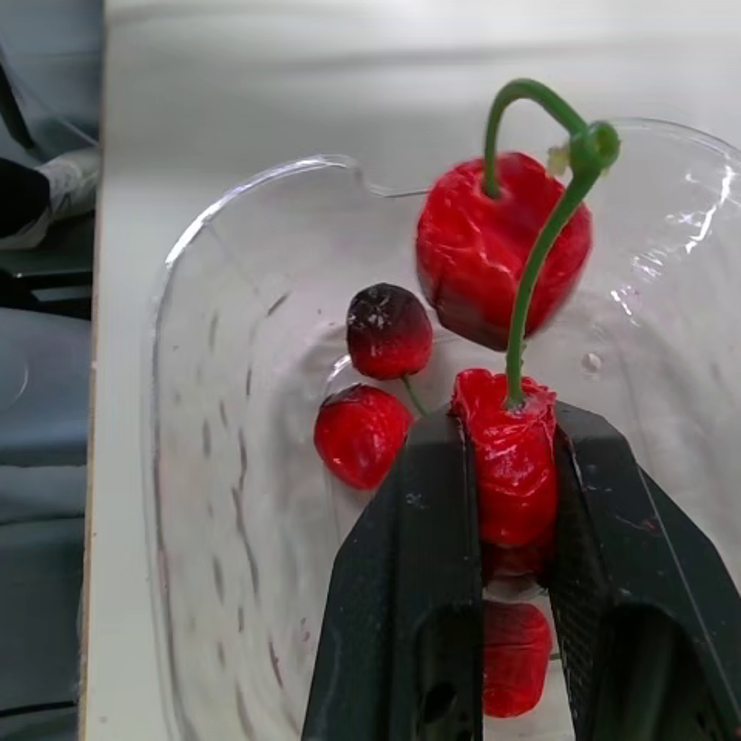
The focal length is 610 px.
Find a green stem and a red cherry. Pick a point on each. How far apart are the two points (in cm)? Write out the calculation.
Green stem: at (405, 378), depth ~ 20.1 cm
Red cherry: at (360, 425), depth ~ 18.1 cm
Gap in the image plane ~ 1.8 cm
Depth gap = 20.1 - 18.1 = 2.0 cm
Distance = sqrt(gap in the image plane**2 + depth gap**2) = sqrt(1.8**2 + 2.0**2) = 2.7 cm
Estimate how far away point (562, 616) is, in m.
0.072
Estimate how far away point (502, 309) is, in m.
0.084
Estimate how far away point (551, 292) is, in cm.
8.6
